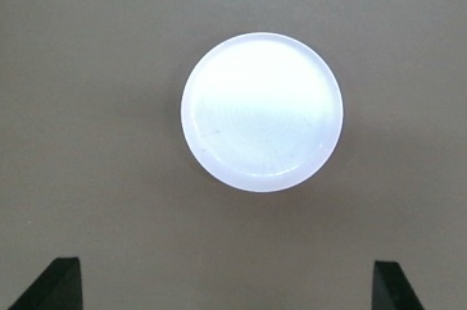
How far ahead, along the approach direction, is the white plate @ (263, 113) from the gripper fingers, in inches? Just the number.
16.5

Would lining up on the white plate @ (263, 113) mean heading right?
Yes.

